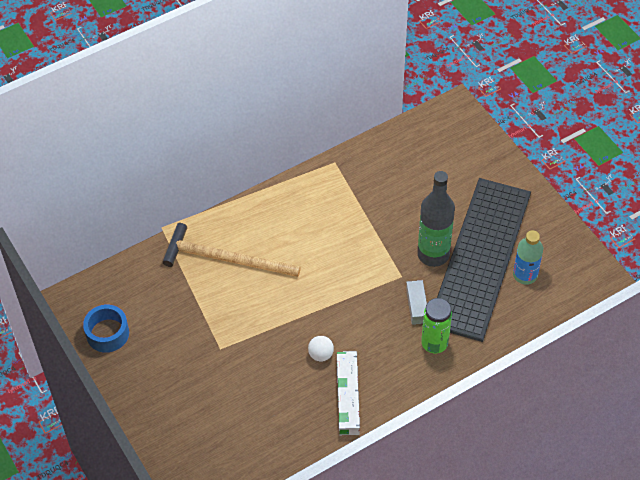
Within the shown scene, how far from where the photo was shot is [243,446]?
3.088 m

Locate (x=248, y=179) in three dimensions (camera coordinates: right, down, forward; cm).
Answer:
(-19.7, -16.6, 394.7)

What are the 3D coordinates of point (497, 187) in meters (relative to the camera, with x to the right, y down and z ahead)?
(0.426, -0.126, 3.445)

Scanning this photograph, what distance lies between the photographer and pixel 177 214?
388.5cm

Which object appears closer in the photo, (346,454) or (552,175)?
(346,454)

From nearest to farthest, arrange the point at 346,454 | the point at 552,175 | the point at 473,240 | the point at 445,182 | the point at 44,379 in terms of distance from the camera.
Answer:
the point at 346,454, the point at 445,182, the point at 473,240, the point at 44,379, the point at 552,175

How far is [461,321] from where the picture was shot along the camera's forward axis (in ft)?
10.622

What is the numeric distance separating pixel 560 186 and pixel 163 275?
1587 millimetres

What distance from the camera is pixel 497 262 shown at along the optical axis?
332.5cm

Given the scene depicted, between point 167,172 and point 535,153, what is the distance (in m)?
1.340

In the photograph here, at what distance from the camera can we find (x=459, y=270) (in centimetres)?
331.4

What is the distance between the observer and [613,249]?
431.0cm

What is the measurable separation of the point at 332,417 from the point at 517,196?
2.398ft

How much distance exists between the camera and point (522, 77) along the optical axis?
4692mm

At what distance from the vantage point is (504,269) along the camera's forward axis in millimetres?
3317

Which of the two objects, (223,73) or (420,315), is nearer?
(420,315)

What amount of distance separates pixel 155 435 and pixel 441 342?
657 millimetres

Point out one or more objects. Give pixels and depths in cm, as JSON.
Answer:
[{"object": "block", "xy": [416, 300], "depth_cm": 325.0}, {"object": "bottle", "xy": [436, 224], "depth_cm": 319.8}]
